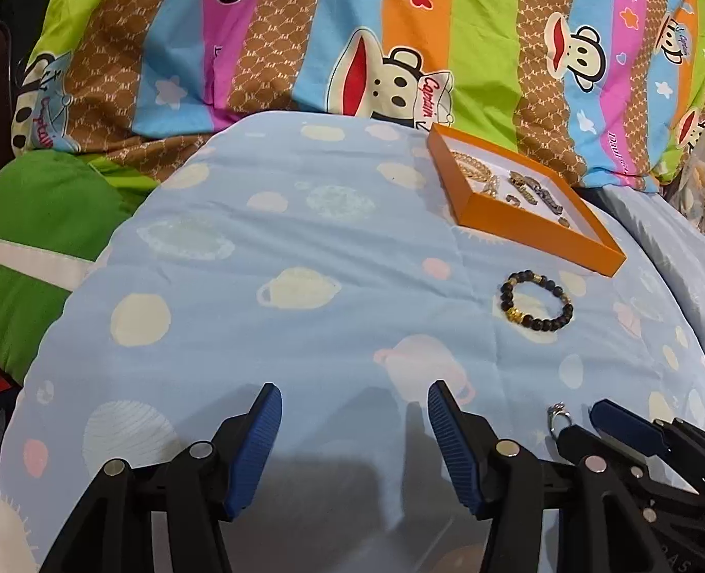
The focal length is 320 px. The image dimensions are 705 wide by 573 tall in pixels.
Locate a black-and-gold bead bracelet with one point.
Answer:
[536, 302]

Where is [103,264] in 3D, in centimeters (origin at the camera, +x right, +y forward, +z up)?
(-15.7, 15.5, 1.7)

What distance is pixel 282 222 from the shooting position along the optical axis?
8.21 inches

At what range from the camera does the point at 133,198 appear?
0.393 meters

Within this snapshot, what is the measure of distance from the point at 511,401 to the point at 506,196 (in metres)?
0.252

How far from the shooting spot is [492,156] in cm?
38.9

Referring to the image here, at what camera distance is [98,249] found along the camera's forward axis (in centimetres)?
29.5

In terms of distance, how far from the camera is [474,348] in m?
0.166

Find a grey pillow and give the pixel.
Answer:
(688,258)

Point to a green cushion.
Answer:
[34, 248]

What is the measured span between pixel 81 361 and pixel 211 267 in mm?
93

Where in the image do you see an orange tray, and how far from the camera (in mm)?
(528, 225), 237 mm

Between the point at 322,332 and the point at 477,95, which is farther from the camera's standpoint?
the point at 477,95

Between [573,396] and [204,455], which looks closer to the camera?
[204,455]

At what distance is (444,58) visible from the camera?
16.89 inches

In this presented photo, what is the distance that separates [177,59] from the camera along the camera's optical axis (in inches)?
13.49

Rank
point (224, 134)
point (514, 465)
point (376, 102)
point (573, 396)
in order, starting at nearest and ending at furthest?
point (514, 465), point (573, 396), point (224, 134), point (376, 102)

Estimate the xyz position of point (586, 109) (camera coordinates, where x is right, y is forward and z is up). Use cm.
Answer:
(52.7, 48.8, 41.2)

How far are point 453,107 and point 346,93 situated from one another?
0.622ft

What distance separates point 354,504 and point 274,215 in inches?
7.15

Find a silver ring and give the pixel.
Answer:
(557, 419)

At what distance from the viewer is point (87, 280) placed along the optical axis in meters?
0.145
